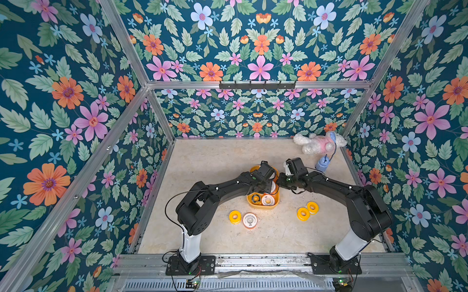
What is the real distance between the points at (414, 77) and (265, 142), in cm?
77.5
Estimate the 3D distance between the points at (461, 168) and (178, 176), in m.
1.185
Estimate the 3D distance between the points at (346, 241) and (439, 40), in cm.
78.1
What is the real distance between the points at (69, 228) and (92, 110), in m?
0.408
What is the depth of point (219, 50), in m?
0.824
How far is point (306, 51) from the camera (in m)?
0.831
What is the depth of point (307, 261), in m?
0.764
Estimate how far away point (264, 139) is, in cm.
123.1
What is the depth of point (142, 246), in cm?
80.9
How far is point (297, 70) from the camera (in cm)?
90.5
